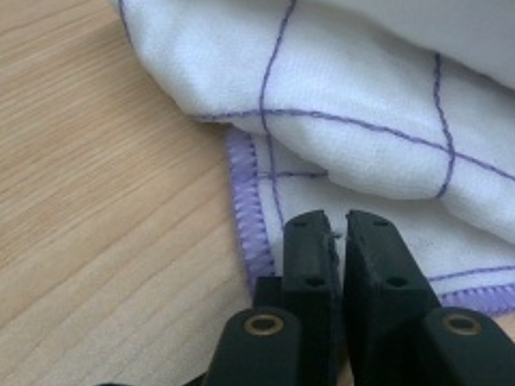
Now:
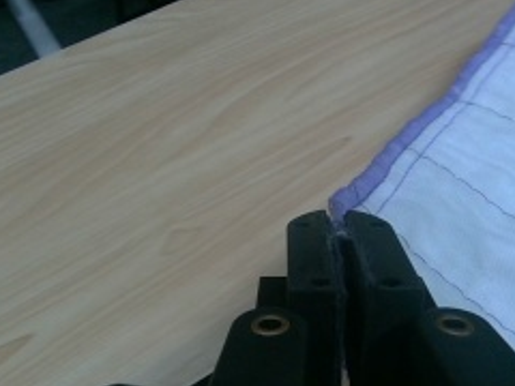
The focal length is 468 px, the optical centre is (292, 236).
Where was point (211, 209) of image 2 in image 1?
out of view
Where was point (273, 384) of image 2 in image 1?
on the gripper
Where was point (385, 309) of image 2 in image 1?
on the gripper
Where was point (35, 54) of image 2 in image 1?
out of view
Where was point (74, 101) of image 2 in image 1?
out of view
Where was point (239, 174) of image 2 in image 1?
out of view
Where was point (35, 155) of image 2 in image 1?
out of view
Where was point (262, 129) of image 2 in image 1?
out of view
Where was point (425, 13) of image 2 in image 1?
out of view
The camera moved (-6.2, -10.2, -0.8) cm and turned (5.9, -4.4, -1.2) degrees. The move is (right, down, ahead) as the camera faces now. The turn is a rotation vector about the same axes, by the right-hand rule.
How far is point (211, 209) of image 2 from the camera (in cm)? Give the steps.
Match in image 1: out of view, so can't triangulate
Depth ≈ 22.6 cm
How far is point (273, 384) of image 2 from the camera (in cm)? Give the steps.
Match in image 1: it moves with the camera, so can't triangulate
Depth ≈ 6.1 cm
